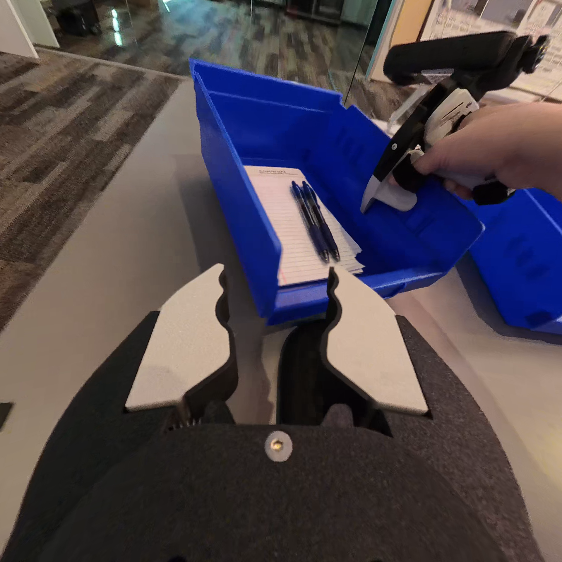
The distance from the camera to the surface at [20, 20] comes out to 73.5 inches.
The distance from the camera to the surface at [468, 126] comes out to 7.9 inches.
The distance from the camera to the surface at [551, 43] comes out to 14.6 inches.
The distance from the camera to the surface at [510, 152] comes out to 7.2 inches.
